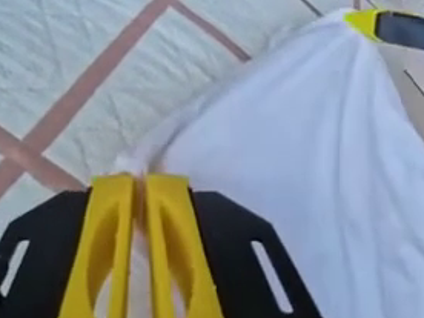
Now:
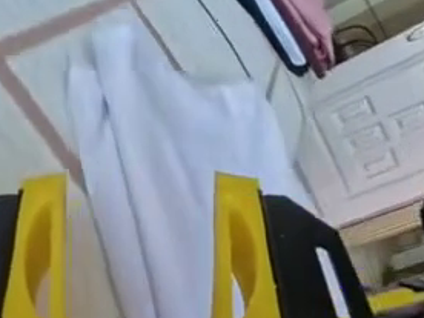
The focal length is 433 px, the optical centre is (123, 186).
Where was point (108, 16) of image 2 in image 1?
[149, 34]
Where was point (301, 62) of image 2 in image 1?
out of view
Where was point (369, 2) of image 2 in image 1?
out of view
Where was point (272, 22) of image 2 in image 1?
out of view
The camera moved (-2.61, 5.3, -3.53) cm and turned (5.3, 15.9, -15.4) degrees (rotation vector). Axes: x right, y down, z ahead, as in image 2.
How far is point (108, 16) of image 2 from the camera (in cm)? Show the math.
Match in image 1: (149, 34)
Lens distortion: too large to triangulate
Depth ~ 32.1 cm
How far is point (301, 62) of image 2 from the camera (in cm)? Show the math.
Match in image 1: out of view, so can't triangulate
Depth ~ 67.9 cm
